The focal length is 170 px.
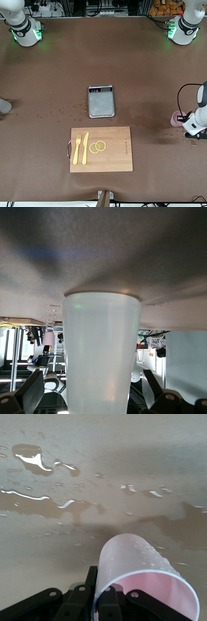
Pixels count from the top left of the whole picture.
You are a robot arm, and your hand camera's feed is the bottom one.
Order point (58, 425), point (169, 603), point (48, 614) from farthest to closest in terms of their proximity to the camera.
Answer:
point (58, 425)
point (169, 603)
point (48, 614)

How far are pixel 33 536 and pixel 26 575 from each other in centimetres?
7.1

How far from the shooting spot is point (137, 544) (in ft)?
0.513

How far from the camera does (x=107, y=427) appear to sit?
192mm

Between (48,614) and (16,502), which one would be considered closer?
(48,614)

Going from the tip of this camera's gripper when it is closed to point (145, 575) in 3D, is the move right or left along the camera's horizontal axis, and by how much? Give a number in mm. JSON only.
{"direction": "right", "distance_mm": 52}

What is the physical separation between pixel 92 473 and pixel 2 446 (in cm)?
11.0

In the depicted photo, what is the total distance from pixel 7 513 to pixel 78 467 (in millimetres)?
115

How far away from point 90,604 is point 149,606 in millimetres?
41

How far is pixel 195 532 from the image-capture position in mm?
231

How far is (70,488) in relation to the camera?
21.6cm

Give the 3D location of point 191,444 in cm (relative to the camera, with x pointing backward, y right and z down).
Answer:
(-19.5, 10.5, -8.7)

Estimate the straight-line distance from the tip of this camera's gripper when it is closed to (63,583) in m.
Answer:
0.122

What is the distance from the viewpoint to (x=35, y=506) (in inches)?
8.84

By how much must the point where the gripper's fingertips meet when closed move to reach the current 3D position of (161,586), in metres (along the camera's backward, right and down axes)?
(0.000, 0.062, 0.005)

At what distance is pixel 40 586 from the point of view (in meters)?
0.266

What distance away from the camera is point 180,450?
0.198 metres

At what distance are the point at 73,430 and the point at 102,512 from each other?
104 mm

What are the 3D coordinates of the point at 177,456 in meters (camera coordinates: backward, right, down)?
(-0.200, 0.090, -0.074)

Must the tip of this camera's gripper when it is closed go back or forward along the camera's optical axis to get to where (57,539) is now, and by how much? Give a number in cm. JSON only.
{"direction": "forward", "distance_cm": 7.5}

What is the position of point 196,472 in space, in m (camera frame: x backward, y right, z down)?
(-0.205, 0.116, -0.056)

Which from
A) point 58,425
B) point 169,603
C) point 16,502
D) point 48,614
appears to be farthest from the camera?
point 16,502

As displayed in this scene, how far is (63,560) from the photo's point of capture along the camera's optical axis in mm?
250

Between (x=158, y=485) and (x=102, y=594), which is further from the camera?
(x=158, y=485)

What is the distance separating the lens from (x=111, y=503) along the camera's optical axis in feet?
0.724

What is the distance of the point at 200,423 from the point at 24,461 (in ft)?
0.699

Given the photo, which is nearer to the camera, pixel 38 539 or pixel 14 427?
pixel 14 427
